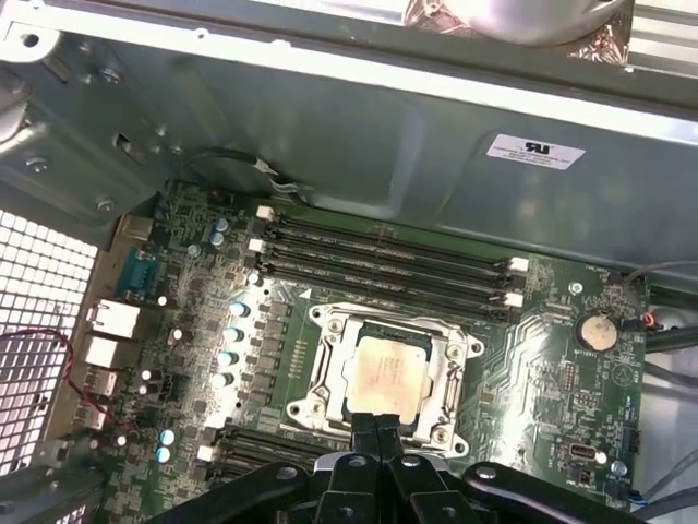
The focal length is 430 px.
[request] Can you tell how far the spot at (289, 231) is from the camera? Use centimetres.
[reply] 26.2 cm
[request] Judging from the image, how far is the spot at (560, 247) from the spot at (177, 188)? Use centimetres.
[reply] 23.3 cm
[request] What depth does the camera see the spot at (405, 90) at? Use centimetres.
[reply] 11.7 cm
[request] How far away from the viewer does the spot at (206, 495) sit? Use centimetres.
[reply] 9.5 cm
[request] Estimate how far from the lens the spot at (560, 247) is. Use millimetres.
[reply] 247 mm
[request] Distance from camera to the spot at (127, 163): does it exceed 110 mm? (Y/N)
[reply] Y
